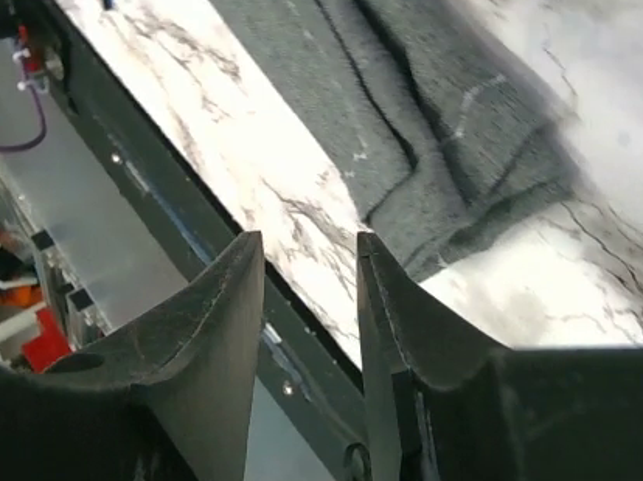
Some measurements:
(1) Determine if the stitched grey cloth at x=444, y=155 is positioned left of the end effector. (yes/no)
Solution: No.
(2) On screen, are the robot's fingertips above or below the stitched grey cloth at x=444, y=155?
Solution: Below.
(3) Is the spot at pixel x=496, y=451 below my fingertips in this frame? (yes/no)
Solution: Yes.
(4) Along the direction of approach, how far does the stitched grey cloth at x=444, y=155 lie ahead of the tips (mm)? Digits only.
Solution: 50
